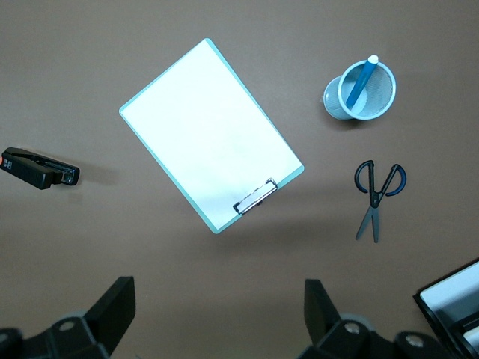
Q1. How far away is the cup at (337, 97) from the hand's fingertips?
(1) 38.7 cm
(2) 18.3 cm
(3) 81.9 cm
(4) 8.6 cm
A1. (1) 38.7 cm

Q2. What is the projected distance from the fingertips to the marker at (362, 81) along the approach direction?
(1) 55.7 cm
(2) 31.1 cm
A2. (2) 31.1 cm

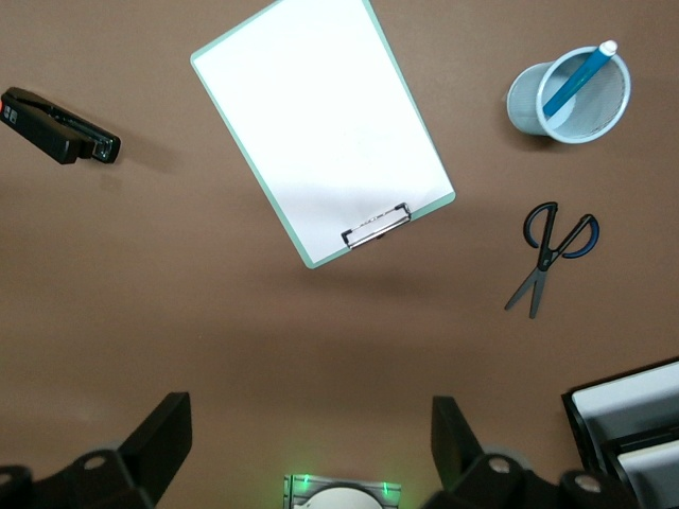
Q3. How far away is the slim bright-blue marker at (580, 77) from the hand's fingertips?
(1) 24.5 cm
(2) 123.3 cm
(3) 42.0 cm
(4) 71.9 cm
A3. (3) 42.0 cm

